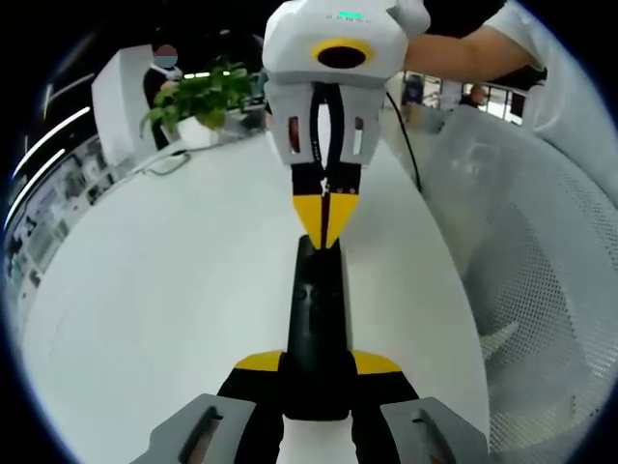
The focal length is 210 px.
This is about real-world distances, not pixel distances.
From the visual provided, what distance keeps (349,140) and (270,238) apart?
124 mm

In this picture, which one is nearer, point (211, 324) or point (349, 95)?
point (349, 95)

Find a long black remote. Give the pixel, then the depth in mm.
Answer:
(316,319), 129 mm

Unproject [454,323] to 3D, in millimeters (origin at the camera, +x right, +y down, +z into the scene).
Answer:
(106, 58, 128)

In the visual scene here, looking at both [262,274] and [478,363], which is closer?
[478,363]

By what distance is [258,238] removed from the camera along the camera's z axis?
20.7 centimetres

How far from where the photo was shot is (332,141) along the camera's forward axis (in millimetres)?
134

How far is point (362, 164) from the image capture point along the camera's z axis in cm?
13.4

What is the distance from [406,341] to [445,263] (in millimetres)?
92

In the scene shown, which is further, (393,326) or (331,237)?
(331,237)

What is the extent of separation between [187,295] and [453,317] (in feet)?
0.756

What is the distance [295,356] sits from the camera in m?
0.114

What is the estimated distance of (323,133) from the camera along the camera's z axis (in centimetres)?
48.5

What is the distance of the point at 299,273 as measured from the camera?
0.158m

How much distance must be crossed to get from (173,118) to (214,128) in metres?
0.145

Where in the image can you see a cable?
(405,135)

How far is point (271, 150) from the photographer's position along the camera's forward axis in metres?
0.426

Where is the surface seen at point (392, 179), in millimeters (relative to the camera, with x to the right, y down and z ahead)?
(113, -109, 293)

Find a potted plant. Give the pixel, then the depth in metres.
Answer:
(198, 97), 0.377 metres

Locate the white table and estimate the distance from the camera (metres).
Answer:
(174,290), 0.161 metres

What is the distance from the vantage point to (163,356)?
0.114 metres

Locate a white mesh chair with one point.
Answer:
(541, 290)
